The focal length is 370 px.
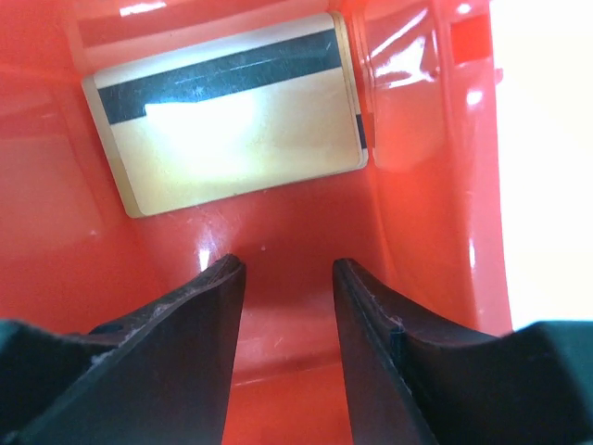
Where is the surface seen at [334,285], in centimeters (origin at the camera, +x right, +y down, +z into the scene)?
(1.6, 2.7, 15.0)

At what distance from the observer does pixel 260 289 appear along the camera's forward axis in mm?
154

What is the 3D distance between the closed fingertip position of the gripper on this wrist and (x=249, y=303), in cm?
2.5

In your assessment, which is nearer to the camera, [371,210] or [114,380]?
[114,380]

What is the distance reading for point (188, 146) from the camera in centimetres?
13.5

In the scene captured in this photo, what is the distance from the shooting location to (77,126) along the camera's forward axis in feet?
0.435

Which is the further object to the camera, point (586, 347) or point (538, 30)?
point (538, 30)

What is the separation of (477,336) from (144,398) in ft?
0.205

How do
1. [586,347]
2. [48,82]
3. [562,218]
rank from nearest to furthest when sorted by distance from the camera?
[586,347] < [48,82] < [562,218]

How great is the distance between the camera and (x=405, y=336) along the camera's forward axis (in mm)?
66

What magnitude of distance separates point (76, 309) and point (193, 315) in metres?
0.064

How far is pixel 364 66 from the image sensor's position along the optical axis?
12.9cm

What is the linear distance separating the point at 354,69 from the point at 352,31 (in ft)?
0.041

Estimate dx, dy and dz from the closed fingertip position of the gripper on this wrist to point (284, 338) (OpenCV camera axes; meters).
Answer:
(-0.002, 0.034, 0.011)

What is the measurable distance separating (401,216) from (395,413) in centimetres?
8.1

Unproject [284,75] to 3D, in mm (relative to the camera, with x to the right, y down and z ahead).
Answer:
(-3, -51, 128)

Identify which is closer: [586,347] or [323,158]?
[586,347]

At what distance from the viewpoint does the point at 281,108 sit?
0.132 metres

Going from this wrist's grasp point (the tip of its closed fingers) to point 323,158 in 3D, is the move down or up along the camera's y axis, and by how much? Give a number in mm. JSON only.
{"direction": "up", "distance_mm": 41}

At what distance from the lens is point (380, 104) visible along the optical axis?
12.9cm

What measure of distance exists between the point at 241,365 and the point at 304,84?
0.122 meters

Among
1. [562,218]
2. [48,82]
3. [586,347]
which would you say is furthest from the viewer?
[562,218]

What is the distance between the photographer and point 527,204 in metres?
0.149

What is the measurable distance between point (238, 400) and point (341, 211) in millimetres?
95

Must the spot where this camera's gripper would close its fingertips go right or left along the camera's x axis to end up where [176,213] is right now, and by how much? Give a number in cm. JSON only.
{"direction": "left", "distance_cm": 4.5}

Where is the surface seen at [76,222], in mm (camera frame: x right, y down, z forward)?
(-77, 1, 128)

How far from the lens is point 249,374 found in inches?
6.50
